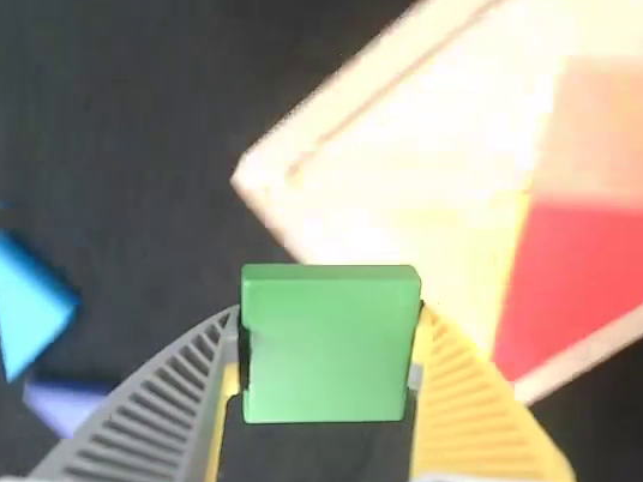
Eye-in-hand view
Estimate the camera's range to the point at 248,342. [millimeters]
115 mm
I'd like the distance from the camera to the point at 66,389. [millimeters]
178 mm
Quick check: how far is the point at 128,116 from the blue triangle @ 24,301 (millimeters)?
66 mm
